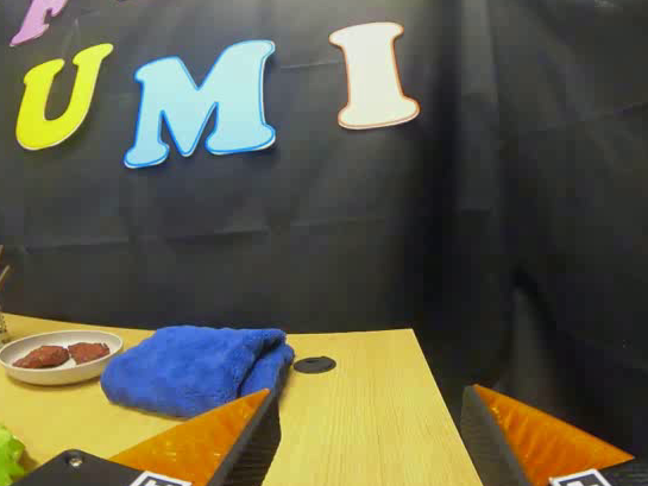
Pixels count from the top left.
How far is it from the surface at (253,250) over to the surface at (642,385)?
75.3 centimeters

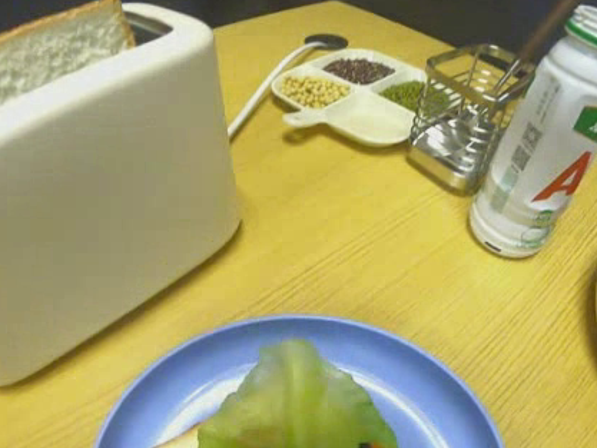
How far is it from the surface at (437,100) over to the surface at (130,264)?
25.4 centimeters

